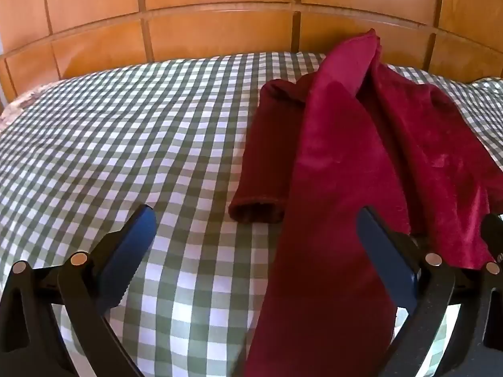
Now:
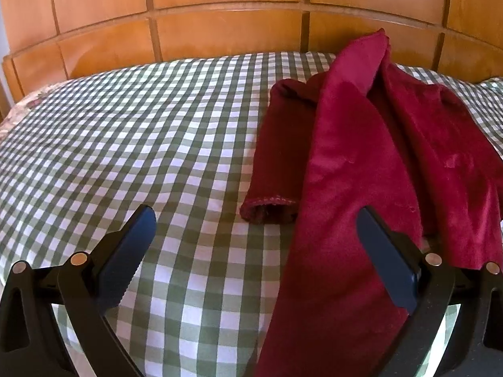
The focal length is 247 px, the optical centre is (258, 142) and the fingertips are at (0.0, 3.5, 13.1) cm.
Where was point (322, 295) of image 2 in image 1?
[309, 293]
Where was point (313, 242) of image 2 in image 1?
[300, 241]
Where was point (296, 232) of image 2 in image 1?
[284, 231]
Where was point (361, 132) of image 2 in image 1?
[349, 132]
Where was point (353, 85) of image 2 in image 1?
[342, 86]
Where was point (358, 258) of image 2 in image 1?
[345, 256]
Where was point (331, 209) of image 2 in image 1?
[318, 209]
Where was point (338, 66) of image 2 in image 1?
[327, 67]
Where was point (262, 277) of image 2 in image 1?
[250, 275]
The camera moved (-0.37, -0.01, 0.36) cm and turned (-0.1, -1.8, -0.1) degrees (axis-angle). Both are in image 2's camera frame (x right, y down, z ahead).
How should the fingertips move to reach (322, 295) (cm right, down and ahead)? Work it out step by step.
Same point in image 1: (309, 293)
Lens distortion: too large to triangulate
Estimated depth ~ 13.6 cm
Right of the camera ~ 4.3 cm
Down from the camera ~ 10.1 cm
From the fingertips = (right, down, depth) - fingertips = (4.3, 10.1, 13.6) - (0.0, 3.5, 13.1) = (4.3, 6.6, 0.5) cm
Between the fingers? no
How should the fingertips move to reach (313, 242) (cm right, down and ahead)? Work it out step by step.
Same point in image 1: (300, 241)
Lens distortion: small
Without the rotation = (300, 241) rotated by (0.1, 1.8, 0.1) degrees = (308, 241)
Parallax in x = 308 - 313 = -5 px, too small to triangulate
Estimated depth ~ 16.3 cm
Right of the camera ~ 3.9 cm
Down from the camera ~ 7.2 cm
From the fingertips = (right, down, depth) - fingertips = (3.9, 7.2, 16.3) - (0.0, 3.5, 13.1) = (3.9, 3.7, 3.2) cm
Between the fingers? no
